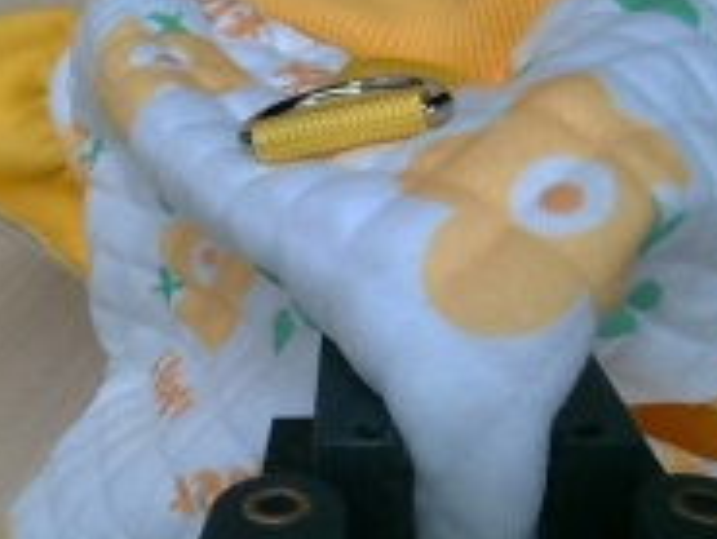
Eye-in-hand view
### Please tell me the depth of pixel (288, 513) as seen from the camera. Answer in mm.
71

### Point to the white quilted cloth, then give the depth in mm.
(467, 370), 77 mm

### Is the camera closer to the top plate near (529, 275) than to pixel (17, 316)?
No top plate visible.

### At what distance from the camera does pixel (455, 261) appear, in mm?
81

